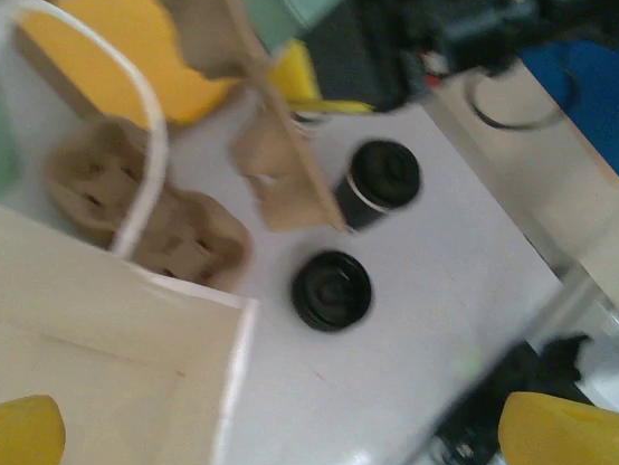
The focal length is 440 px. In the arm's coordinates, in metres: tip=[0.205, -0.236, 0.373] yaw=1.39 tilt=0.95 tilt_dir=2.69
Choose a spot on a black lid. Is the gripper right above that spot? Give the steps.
Black lid: at (333, 287)
Spot straight below the gripper: (145, 455)
Offset right in the picture ≈ 0.185 m
Offset up in the picture ≈ 0.174 m
Picture right, in the arm's axes = (cos(yaw), sin(yaw)) = (cos(1.39), sin(1.39)) = (0.180, 0.984)
Picture up, in the arm's axes = (-sin(yaw), cos(yaw)) = (-0.984, 0.180)
Move = offset right · picture right + offset up · picture up = 0.185 · (0.180, 0.984) + 0.174 · (-0.984, 0.180) = (-0.138, 0.213) m
Goal = tip + move = (0.205, -0.236) + (-0.138, 0.213) = (0.067, -0.023) m
Distance to move = √((-0.138)² + 0.213²) = 0.254 m
Lined up (within 0.02 m)? 0.254 ≥ 0.02, so no
